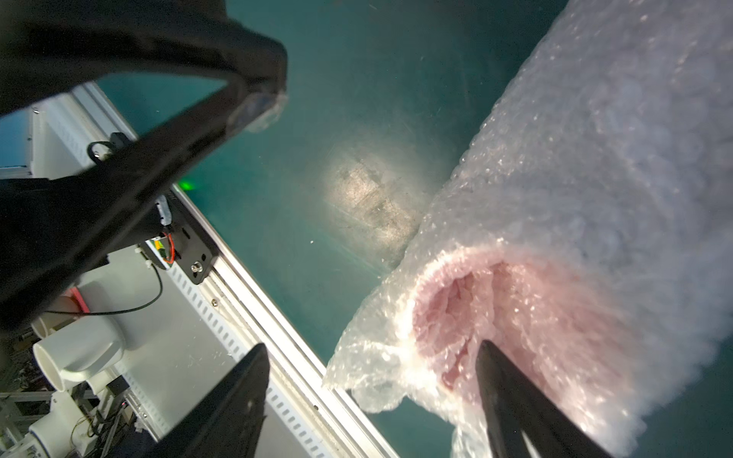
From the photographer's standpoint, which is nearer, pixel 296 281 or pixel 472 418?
pixel 472 418

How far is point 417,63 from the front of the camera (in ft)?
0.550

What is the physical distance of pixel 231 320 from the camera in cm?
32.6

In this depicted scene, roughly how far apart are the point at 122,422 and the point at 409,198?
85.4 cm

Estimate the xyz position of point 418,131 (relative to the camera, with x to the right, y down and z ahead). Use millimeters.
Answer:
(37, -58, 178)

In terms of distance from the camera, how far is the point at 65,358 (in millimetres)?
405

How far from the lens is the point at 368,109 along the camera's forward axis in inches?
7.38

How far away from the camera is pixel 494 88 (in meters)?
0.155

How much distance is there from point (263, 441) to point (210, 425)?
16.10 inches

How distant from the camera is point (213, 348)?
14.25 inches

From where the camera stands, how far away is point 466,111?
0.164 m

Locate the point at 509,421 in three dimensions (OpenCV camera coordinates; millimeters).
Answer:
(45, 58, 80)

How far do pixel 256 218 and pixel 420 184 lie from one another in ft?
0.563

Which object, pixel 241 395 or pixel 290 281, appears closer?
pixel 241 395

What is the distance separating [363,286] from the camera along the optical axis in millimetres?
231

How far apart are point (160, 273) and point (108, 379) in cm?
38.3

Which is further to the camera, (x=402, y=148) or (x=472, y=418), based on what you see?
(x=402, y=148)
